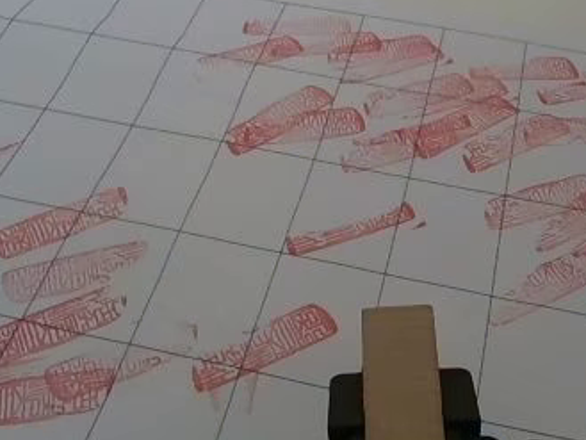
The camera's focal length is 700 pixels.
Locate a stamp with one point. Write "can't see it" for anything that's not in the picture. (403, 415)
